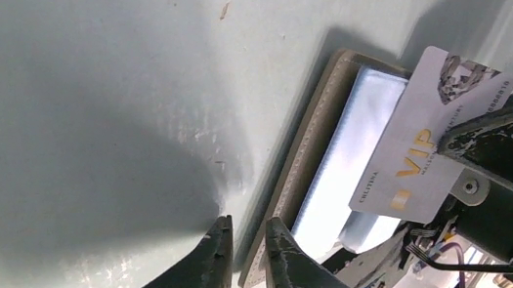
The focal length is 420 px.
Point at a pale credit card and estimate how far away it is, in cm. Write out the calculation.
Pixel: (458, 90)
Endpoints: (394, 216), (473, 61)
Size in pixels = sqrt((473 - 394)^2 + (216 - 61)^2) = 174 px
Real size ≈ 8.4 cm
Distance = focal length * real size / size in pixels = 420 * 8.4 / 174 = 20.3 cm
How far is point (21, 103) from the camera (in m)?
0.081
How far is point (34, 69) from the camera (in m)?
0.079
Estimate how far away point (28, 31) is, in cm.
7.5
